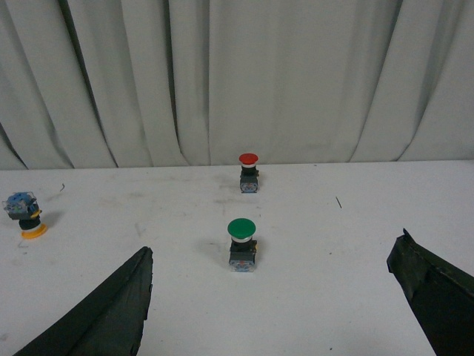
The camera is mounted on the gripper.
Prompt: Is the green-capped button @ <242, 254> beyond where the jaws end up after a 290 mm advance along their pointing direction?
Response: no

